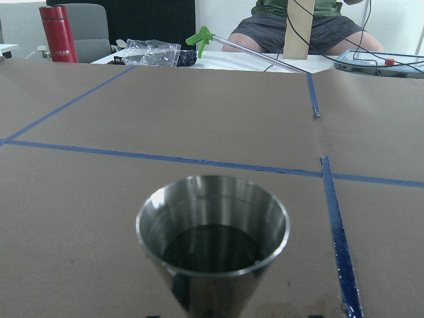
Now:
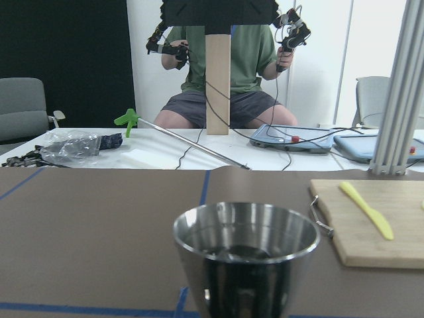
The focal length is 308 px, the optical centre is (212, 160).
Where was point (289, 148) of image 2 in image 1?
[381, 72]
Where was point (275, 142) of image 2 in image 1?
[366, 64]
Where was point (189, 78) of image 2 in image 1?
[261, 1]
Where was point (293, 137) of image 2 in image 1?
[387, 60]
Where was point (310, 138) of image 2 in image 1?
[406, 62]
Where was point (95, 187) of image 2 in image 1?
[193, 81]
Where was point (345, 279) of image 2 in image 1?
out of view
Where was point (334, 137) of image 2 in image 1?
out of view
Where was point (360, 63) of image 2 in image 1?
out of view
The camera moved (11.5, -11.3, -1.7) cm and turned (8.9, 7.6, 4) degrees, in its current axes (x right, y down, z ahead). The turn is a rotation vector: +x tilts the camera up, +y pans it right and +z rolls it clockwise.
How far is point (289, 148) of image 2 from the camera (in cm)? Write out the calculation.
Same point in image 1: (381, 72)
Lens distortion: small
With the camera's turn undone = (381, 72) rotated by (-8.9, -7.6, -4) degrees = (323, 116)
Parallax in x = 323 - 289 = 34 px
Pixels from centre = 323 - 212 = 111 px
Depth = (focal length · move right - pixels from centre · move ahead) / parallax = (308 · 11.5 - 111 · (-1.7)) / 34 = (3542 - (-188.7)) / 34 = 3730.7 / 34 = 109.7 cm
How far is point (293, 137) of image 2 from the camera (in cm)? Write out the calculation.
Same point in image 1: (387, 60)
Lens distortion: small
With the camera's turn undone = (387, 60) rotated by (-8.9, -7.6, -4) degrees = (326, 106)
Parallax in x = 326 - 293 = 33 px
Pixels from centre = 326 - 212 = 114 px
Depth = (focal length · move right - pixels from centre · move ahead) / parallax = (308 · 11.5 - 114 · (-1.7)) / 33 = (3542 - (-193.8)) / 33 = 3735.8 / 33 = 113.2 cm
